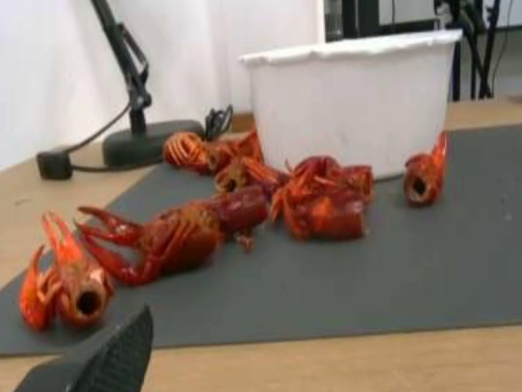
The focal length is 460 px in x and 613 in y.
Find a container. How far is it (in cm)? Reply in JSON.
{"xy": [354, 99], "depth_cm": 38.1}
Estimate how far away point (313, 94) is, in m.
0.387
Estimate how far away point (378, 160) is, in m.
0.404
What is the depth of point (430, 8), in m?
2.586
